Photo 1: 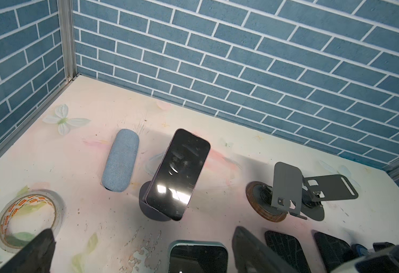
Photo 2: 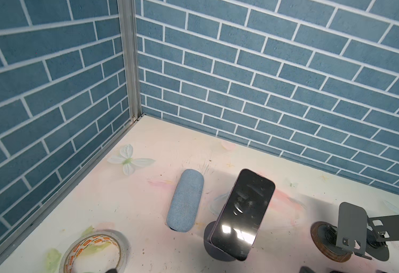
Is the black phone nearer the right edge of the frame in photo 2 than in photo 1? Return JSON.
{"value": "yes"}
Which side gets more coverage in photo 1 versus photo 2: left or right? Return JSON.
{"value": "right"}
